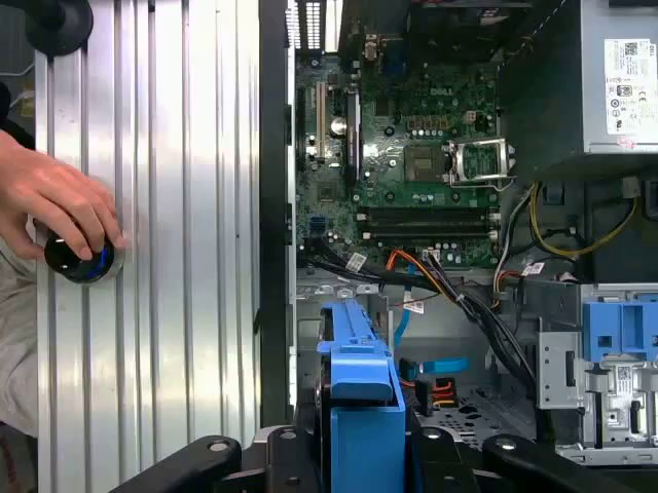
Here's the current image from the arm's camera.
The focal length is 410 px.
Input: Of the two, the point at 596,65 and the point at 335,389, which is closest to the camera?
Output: The point at 335,389
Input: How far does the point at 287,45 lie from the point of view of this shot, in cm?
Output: About 30.8 cm
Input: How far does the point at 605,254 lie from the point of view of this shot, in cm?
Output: About 44.2 cm
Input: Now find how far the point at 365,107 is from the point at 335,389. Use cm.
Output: About 41.0 cm
